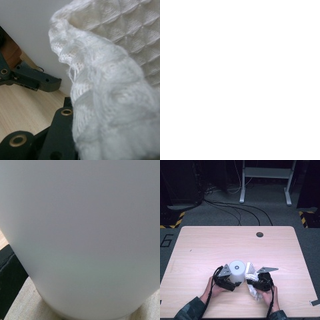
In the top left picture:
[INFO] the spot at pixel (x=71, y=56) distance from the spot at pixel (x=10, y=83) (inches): 3.1
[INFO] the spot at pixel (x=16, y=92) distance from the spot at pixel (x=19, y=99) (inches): 0.6
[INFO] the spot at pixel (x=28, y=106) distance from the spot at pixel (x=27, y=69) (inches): 2.5
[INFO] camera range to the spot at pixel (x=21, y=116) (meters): 0.167
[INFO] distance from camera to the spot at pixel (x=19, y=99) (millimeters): 182
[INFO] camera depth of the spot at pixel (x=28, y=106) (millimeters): 171
